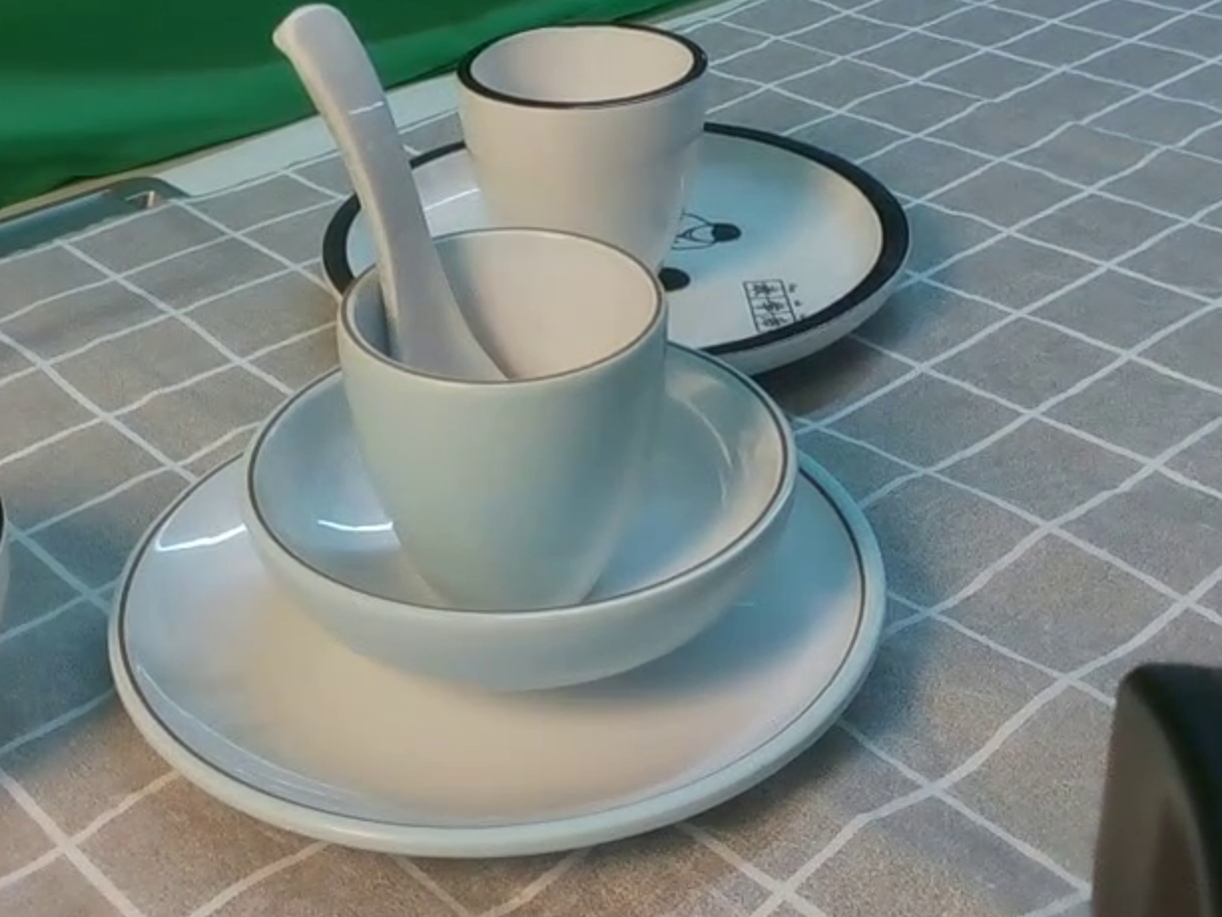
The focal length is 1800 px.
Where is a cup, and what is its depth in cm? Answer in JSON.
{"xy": [505, 455], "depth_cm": 38.0}
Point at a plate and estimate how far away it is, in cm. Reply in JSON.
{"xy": [788, 252], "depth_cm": 60.4}
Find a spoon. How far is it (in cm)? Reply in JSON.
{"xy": [317, 42], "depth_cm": 36.0}
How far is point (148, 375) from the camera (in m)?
0.559
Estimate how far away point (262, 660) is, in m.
0.417
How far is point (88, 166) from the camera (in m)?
0.688
